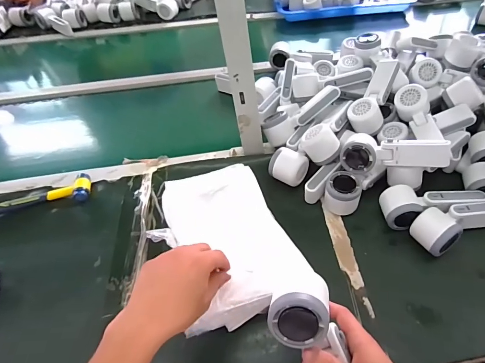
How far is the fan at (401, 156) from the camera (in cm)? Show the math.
Edges: (340, 153), (451, 153)
Actual size ~ 18.5 cm
Size in the image = 451 - 340 = 111 px
Focal length ~ 330 px
Distance from the camera = focal length * actual size / size in the image = 330 * 18.5 / 111 = 55.0 cm
